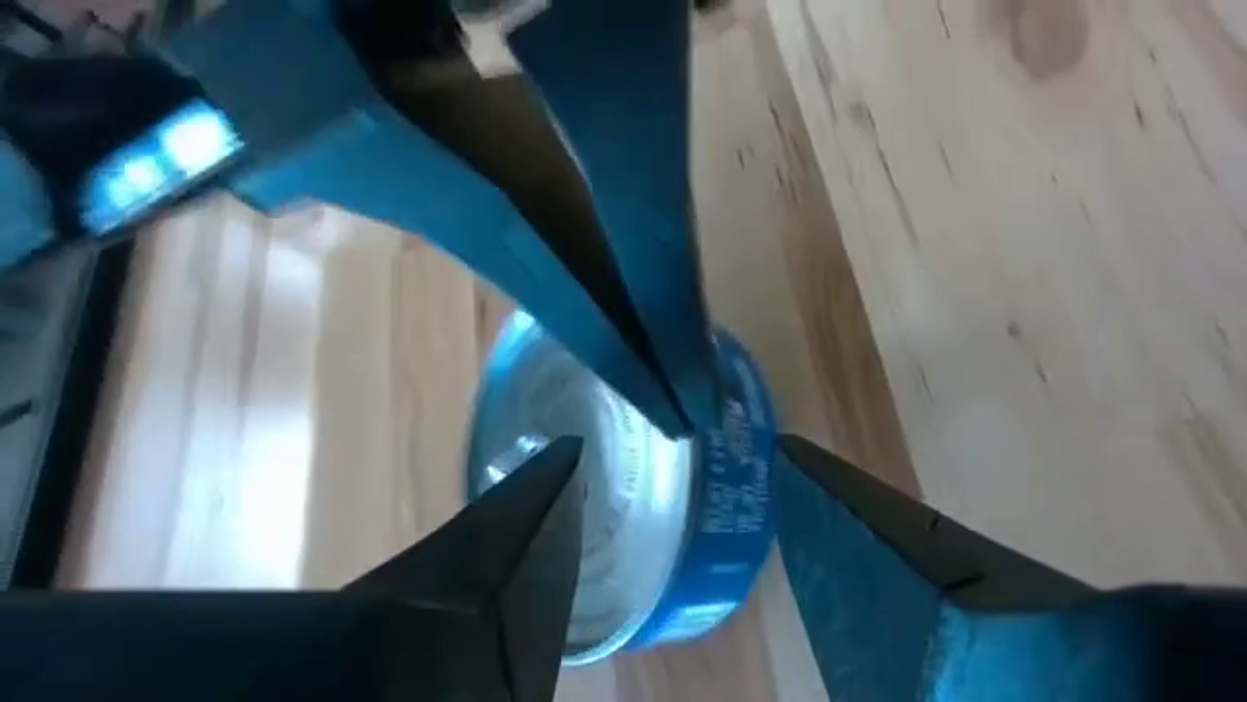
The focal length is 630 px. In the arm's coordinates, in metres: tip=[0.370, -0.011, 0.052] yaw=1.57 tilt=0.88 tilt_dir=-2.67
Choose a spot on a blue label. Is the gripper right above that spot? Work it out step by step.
Blue label: pixel (729, 509)
Going straight down, the gripper lands at: (716, 482)
Error right in the picture ≈ 0.000 m
Error up in the picture ≈ -0.005 m
Picture right, in the arm's axes = (cos(yaw), sin(yaw)) = (cos(1.57), sin(1.57)) = (0.001, 1.000)
Picture up, in the arm's axes = (-sin(yaw), cos(yaw)) = (-1.000, 0.001)
Move = error right · picture right + error up · picture up = 0.000 · (0.001, 1.000) + (-0.005) · (-1.000, 0.001) = (0.005, 0.000) m
New position = tip + move = (0.370, -0.011) + (0.005, 0.000) = (0.375, -0.011) m
Length of the move = √(0.005² + 0.000²) = 0.005 m
Lined up (within 0.02 m)? 0.005 < 0.02, so yes
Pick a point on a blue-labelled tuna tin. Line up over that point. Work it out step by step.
Blue-labelled tuna tin: pixel (677, 500)
Going straight down, the gripper lands at: (716, 482)
Error right in the picture ≈ -0.007 m
Error up in the picture ≈ -0.004 m
Picture right, in the arm's axes = (cos(yaw), sin(yaw)) = (cos(1.57), sin(1.57)) = (0.001, 1.000)
Picture up, in the arm's axes = (-sin(yaw), cos(yaw)) = (-1.000, 0.001)
Move = error right · picture right + error up · picture up = -0.007 · (0.001, 1.000) + (-0.004) · (-1.000, 0.001) = (0.004, -0.007) m
New position = tip + move = (0.370, -0.011) + (0.004, -0.007) = (0.374, -0.018) m
Length of the move = √(0.004² + (-0.007)²) = 0.008 m
Already lined up (within 0.02 m)? 0.008 < 0.02, so yes
